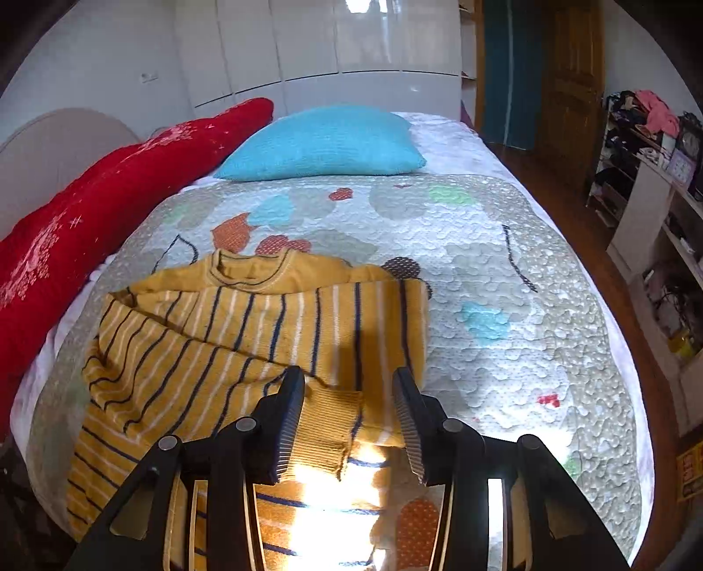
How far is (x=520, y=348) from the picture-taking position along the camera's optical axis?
0.228 meters

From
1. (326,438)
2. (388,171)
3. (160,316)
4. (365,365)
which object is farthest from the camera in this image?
(388,171)

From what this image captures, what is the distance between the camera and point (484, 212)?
1.197ft

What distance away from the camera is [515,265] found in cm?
29.6

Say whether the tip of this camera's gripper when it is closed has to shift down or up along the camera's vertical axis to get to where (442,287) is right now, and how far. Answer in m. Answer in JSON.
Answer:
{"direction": "up", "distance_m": 0.052}

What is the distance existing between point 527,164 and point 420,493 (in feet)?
9.111

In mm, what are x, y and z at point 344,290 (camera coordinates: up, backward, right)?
(11, -271, -3)

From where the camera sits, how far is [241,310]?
0.936 ft

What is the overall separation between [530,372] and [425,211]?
27.7 centimetres

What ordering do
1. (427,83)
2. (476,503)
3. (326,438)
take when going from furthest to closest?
1. (427,83)
2. (326,438)
3. (476,503)

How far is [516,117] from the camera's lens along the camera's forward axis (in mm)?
1862

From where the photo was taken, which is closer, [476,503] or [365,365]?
[476,503]

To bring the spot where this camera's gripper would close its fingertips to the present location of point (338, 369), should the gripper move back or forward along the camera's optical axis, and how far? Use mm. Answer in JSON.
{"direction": "forward", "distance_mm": 92}

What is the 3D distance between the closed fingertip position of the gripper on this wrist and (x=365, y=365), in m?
0.093

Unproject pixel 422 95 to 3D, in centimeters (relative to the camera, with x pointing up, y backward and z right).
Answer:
(140.0, -138.9, 51.3)

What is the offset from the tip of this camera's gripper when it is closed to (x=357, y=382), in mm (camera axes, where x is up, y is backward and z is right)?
(-29, -81, 7)

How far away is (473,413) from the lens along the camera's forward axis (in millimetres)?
198

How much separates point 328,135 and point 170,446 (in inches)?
20.72

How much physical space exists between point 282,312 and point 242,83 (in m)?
2.163

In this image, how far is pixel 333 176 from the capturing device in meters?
0.491

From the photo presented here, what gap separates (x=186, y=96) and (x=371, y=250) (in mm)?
2377

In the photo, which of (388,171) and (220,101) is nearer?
(388,171)

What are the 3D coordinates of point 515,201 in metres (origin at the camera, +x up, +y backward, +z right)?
(0.180, -0.394, 0.303)

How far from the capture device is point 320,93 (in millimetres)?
1491

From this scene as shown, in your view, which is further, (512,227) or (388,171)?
(388,171)

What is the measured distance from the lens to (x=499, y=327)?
247 millimetres

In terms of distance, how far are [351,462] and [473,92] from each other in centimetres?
278.9
